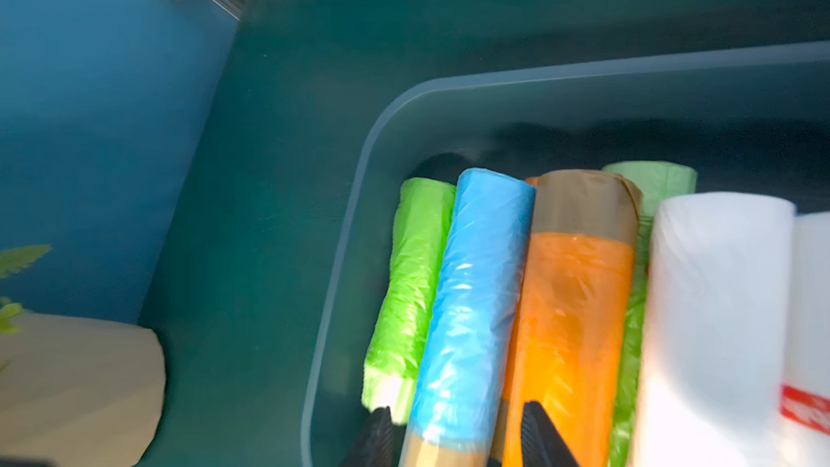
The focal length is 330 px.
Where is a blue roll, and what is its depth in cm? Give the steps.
Location: (484, 259)
Opposite edges: (434, 302), (513, 318)
Size in pixels = sqrt((513 - 434)^2 + (318 - 302)^2) = 81 px
Actual size: about 3.8 cm
Distance from the camera = focal length * actual size / size in pixels = 330 * 3.8 / 81 = 15.5 cm
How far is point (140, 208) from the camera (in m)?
0.43
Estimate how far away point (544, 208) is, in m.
0.15
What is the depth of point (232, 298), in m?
0.36
